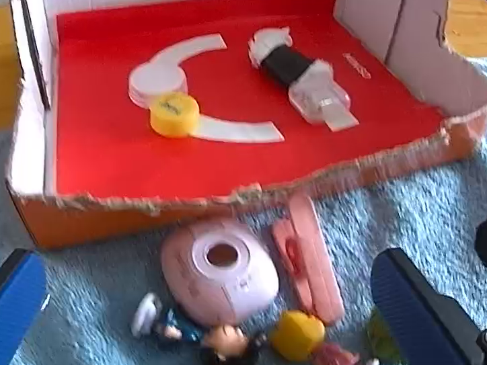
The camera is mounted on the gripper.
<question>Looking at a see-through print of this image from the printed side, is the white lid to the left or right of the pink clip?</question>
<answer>left</answer>
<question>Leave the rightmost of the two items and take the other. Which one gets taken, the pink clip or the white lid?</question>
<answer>the white lid</answer>
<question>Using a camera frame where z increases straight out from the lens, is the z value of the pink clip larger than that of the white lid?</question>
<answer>no</answer>
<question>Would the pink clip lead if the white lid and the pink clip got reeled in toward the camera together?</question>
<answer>yes</answer>
